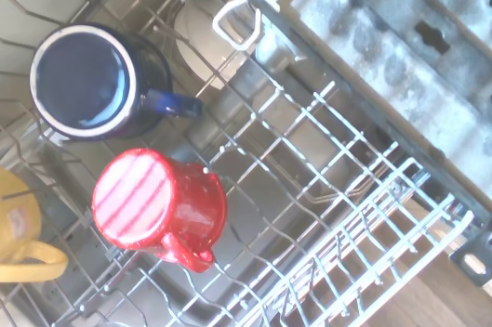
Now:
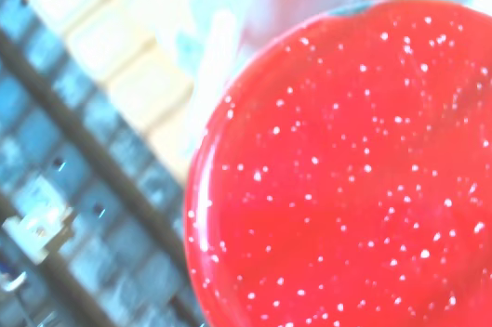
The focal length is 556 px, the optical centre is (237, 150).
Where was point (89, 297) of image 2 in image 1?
[323, 46]
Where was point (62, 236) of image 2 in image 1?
out of view
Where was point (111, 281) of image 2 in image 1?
[343, 29]
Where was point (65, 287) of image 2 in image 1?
[300, 37]
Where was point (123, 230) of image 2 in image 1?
out of view
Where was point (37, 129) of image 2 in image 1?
out of view
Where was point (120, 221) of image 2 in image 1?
out of view
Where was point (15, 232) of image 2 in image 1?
out of view
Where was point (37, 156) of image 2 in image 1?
out of view
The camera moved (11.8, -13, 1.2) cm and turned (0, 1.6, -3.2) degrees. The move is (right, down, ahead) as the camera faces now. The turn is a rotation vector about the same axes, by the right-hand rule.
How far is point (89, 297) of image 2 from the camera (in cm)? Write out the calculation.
Match in image 1: (323, 46)
Lens distortion: small
With the camera's turn undone = (323, 46) rotated by (0, -1.6, 3.2) degrees = (313, 51)
Parallax in y = 51 - 297 = -246 px
Pixels from centre = 51 - 150 = -99 px
Depth = (focal length * move down - pixels from centre * move ahead) / parallax = (556 * (-13) - (-99) * 1.2) / (-246) = (-7228 - (-118.8)) / (-246) = -7109.2 / (-246) = 28.9 cm
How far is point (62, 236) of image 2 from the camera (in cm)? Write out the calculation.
Match in image 1: out of view, so can't triangulate
Estimated depth: about 29.0 cm
